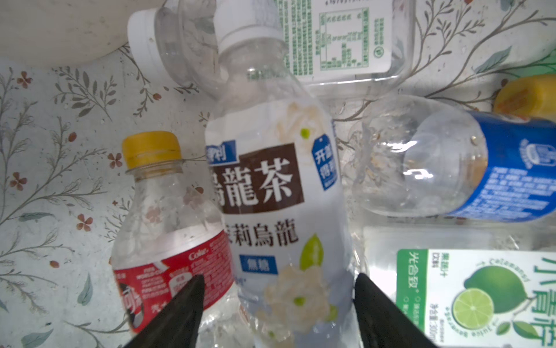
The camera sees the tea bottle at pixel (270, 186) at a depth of 0.071 meters.
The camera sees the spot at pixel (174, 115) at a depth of 0.151 meters.
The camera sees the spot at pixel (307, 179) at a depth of 0.073 meters.
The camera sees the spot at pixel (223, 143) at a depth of 0.073 meters.
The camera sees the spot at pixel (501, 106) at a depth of 0.133 meters.
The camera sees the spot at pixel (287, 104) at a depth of 0.072 meters.
